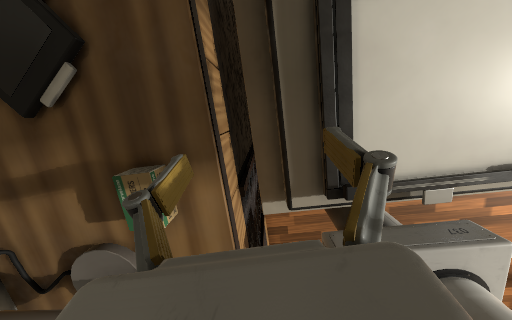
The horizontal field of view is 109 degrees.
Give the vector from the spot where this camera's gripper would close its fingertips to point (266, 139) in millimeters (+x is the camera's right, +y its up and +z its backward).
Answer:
(26, 43, -255)

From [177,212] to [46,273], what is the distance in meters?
0.251

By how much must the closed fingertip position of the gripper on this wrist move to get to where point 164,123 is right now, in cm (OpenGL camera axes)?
(-11.0, 4.0, -5.1)

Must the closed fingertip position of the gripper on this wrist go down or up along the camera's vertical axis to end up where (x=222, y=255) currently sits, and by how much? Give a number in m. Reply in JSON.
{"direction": "down", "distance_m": 0.036}

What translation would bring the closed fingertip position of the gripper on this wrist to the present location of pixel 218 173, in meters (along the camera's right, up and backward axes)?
(-0.047, -0.022, -0.063)

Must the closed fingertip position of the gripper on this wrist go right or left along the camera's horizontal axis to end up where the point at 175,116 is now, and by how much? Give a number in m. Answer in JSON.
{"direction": "left", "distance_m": 0.095}

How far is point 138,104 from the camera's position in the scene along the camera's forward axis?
0.220 m

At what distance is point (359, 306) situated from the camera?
0.037 m

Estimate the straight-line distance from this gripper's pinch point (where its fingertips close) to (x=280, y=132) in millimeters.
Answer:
198

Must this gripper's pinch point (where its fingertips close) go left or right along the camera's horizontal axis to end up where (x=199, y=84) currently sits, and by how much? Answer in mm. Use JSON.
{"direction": "left", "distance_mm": 63}

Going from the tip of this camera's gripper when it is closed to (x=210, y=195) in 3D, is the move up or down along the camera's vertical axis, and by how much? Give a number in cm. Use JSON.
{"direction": "down", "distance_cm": 5.2}

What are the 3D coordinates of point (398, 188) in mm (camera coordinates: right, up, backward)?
(263, -53, -339)

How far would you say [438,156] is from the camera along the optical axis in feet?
1.099

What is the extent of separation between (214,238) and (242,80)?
0.779 meters

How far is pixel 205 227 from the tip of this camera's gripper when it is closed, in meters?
0.146

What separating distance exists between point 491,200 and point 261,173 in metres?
1.717

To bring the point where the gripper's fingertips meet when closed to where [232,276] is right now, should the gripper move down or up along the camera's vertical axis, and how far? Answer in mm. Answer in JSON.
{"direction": "down", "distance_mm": 34}

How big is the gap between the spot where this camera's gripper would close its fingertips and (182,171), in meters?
0.067

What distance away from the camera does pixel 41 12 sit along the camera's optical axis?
19.0cm

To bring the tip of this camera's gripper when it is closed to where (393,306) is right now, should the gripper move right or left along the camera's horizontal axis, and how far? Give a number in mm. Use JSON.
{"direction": "right", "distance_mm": 28}
